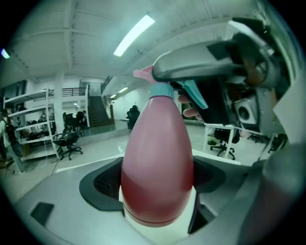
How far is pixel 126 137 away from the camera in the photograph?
101.89 inches
